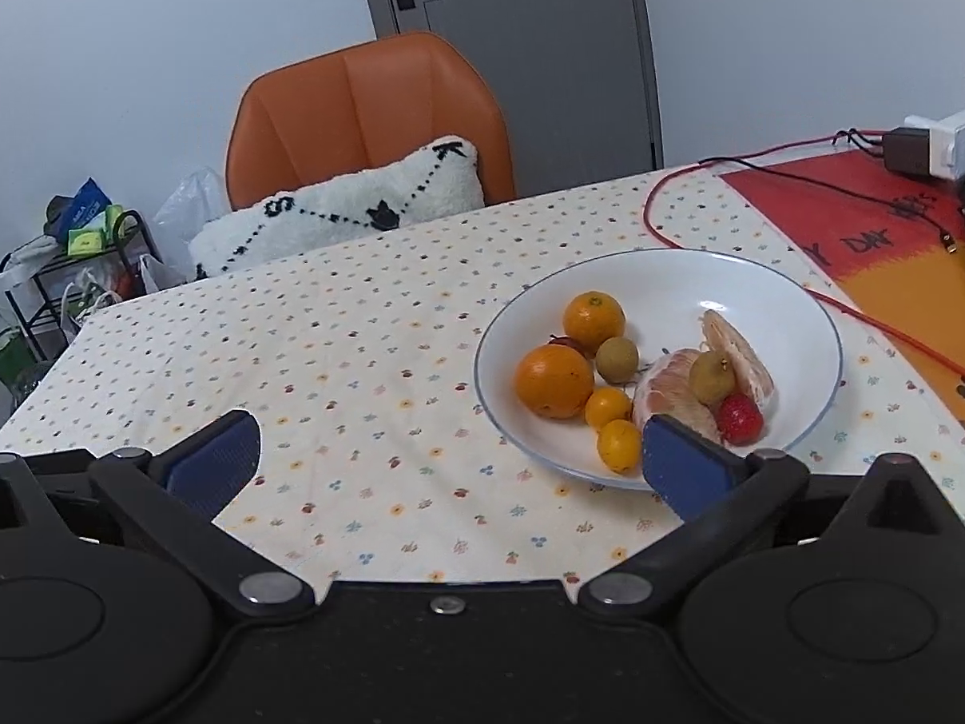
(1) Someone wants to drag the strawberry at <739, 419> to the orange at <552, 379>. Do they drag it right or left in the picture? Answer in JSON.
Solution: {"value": "left"}
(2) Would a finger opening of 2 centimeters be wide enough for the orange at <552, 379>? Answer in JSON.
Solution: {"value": false}
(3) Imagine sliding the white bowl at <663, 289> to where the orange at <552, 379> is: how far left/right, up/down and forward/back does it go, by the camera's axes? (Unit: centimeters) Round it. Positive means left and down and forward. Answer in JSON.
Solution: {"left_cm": 9, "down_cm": 5, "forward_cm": -7}
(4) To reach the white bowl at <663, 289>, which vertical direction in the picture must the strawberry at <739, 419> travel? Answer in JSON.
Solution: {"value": "up"}
